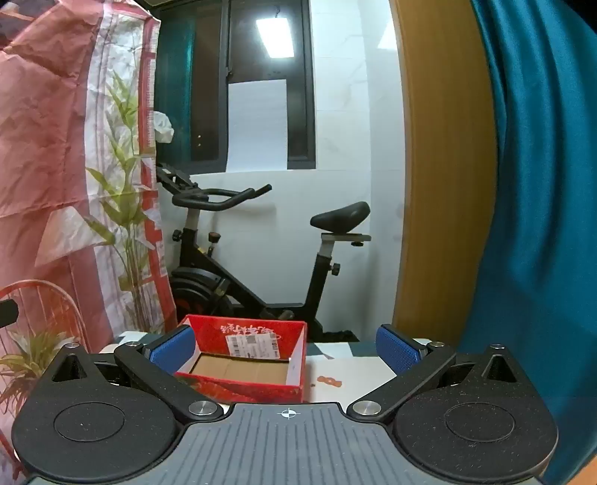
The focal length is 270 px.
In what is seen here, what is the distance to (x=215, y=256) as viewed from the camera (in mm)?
1462

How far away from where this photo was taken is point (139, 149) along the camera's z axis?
84.0 cm

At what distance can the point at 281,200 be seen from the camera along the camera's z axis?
1.354m

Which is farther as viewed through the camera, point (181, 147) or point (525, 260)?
point (181, 147)

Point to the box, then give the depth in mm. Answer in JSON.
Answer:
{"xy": [258, 388], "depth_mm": 444}

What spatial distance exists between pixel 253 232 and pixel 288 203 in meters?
0.234

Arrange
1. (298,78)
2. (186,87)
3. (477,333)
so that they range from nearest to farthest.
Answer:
(477,333)
(298,78)
(186,87)

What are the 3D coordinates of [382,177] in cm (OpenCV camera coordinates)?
(40.2, -34.8, 106.6)

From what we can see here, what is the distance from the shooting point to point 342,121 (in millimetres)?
1205

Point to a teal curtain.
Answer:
(541,187)

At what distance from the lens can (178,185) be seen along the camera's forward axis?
3.460 ft

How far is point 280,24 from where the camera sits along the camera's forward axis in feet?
3.945

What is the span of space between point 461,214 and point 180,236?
1.087m

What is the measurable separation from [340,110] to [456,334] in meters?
1.103

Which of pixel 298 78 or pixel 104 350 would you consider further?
pixel 298 78

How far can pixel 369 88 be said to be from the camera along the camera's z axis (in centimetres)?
110.0

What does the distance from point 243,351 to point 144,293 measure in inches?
19.33

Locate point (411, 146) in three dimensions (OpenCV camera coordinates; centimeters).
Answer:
(35.2, -32.3, 67.5)

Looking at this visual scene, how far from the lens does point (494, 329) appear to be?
17.72 inches

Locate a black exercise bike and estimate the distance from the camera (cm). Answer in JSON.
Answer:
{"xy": [234, 285], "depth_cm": 120.4}
